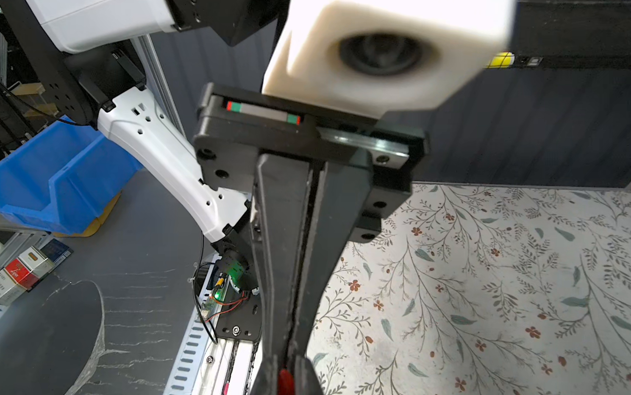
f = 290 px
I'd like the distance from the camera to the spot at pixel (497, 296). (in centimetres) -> Its depth is about 46.2 cm.
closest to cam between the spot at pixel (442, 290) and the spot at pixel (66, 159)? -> The nearer one is the spot at pixel (442, 290).
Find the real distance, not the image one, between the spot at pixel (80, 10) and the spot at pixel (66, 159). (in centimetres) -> Estimated: 49.7 cm.
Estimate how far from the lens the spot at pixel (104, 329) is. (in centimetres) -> The depth is 42.0 cm.
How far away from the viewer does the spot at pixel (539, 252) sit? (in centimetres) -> Close to 51.6 cm.
